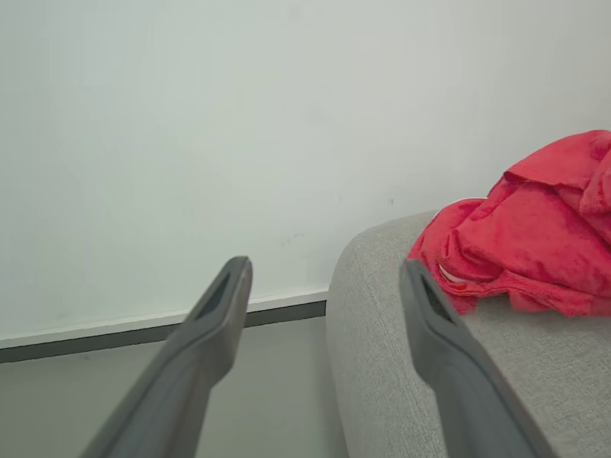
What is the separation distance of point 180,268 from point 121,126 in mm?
281

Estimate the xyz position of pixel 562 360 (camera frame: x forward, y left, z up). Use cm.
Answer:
(24.4, -17.7, -9.1)

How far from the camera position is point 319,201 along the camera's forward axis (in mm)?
727

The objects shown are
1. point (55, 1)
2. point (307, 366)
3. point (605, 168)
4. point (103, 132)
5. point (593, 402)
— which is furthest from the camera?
point (307, 366)

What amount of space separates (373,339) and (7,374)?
2.787ft

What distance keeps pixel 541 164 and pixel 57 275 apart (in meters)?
0.822

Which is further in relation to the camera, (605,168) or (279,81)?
(279,81)

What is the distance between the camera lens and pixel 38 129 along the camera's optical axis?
0.631m

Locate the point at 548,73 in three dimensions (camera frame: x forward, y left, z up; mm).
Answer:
(650, -430, 279)

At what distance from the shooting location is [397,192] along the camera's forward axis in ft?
2.405

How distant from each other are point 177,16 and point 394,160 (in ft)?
1.373

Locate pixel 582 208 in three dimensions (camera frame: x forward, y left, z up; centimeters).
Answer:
(25.4, -19.5, 1.5)

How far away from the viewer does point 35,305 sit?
775mm

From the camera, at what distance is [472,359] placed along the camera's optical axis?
0.239 feet

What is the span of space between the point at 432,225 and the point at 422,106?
1.213 feet

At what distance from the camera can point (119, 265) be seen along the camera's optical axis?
29.59 inches

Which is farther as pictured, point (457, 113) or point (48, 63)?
point (457, 113)

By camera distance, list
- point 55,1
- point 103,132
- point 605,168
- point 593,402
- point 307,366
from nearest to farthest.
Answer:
point 593,402 < point 605,168 < point 55,1 < point 103,132 < point 307,366

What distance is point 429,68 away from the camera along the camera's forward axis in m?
0.635

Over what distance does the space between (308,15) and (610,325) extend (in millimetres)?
565

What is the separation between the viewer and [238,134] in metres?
0.660

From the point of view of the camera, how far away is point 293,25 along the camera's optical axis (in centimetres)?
59.5

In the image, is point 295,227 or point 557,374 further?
point 295,227
